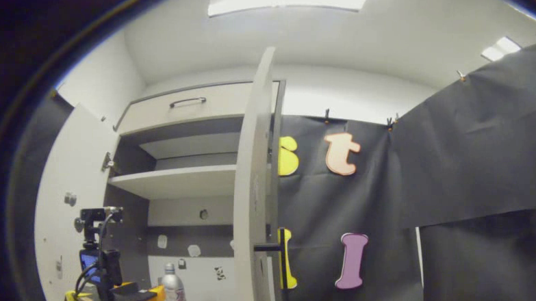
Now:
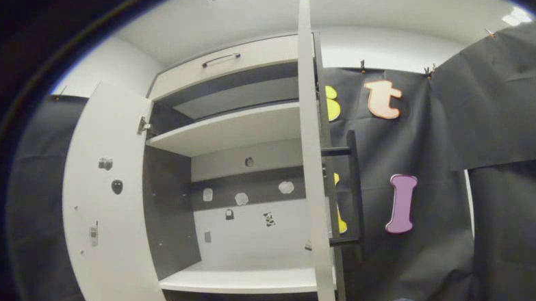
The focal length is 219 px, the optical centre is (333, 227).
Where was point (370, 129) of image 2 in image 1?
[325, 186]
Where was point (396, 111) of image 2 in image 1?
[352, 167]
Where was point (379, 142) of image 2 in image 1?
[333, 199]
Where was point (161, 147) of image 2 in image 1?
[122, 187]
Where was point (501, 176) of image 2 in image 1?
[450, 233]
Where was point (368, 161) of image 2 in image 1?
[321, 218]
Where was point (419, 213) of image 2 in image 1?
[369, 269]
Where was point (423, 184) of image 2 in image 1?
[374, 242]
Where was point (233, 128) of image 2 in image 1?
[189, 181]
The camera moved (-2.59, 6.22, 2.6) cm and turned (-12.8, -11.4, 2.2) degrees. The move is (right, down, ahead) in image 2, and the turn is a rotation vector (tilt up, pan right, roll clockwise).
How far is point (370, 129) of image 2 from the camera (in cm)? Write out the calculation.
In image 1: (325, 186)
Lens distortion: too large to triangulate
Estimated depth ~ 90.7 cm
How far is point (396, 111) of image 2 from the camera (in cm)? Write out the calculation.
In image 1: (352, 167)
Lens distortion: too large to triangulate
Estimated depth ~ 90.3 cm
